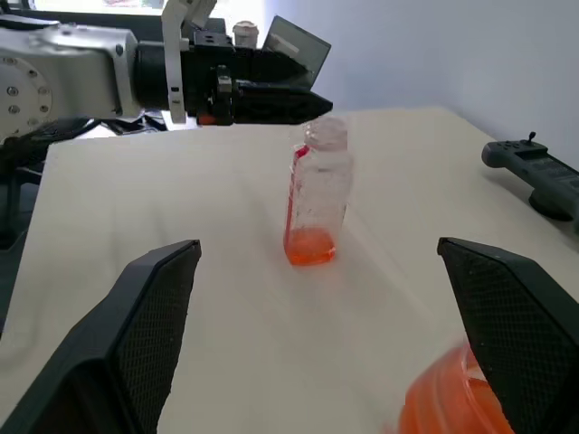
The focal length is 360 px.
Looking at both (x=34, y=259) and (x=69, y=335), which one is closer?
(x=69, y=335)

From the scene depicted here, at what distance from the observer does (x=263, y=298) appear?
1.144 ft

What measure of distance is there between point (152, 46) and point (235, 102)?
0.073 metres

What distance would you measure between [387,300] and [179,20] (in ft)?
0.990

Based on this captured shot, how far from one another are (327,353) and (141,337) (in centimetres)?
26.8

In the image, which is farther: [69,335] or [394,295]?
[394,295]

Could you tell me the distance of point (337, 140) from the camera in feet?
0.972

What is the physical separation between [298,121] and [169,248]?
198 millimetres

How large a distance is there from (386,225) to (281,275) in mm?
161

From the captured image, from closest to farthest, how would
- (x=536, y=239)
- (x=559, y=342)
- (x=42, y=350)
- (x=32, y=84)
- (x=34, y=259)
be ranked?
(x=559, y=342), (x=32, y=84), (x=42, y=350), (x=34, y=259), (x=536, y=239)

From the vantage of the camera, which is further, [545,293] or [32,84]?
[32,84]

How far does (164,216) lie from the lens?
43.1cm

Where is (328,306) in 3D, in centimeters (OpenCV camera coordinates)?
(4.2, 8.6, 34.7)

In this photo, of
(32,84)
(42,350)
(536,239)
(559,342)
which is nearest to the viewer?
(559,342)

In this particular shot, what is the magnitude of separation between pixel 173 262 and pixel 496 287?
0.238 feet

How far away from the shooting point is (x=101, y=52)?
239 mm

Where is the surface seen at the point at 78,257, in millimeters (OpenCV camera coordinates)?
(-218, 41, 372)

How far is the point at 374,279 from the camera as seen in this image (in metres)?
0.379

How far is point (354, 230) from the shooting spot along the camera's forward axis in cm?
43.8

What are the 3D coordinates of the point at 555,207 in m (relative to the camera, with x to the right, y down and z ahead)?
(0.371, -0.015, 0.486)

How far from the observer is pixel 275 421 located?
0.858 ft

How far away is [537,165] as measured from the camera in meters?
0.507

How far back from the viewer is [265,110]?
0.260 metres
